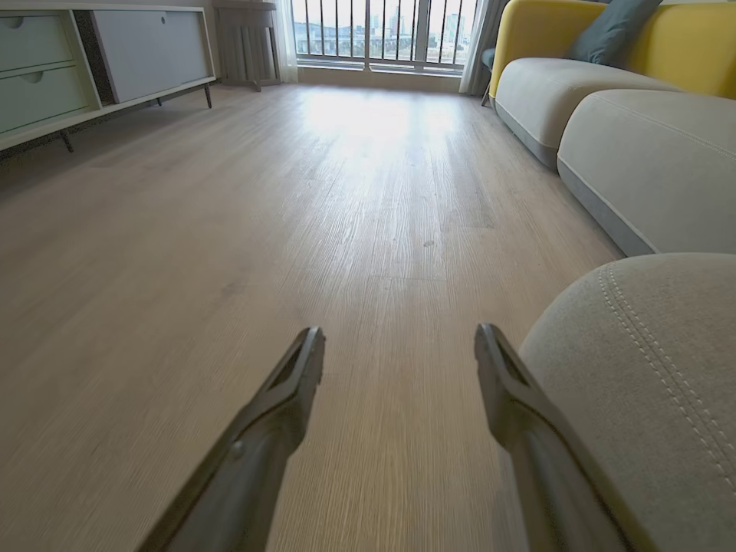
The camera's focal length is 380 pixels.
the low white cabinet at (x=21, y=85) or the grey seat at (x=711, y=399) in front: the grey seat
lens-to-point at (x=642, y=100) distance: 39 inches
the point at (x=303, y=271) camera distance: 35 inches
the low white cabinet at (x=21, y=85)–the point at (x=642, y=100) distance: 73 inches
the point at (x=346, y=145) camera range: 69 inches
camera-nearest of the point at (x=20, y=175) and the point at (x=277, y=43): the point at (x=20, y=175)
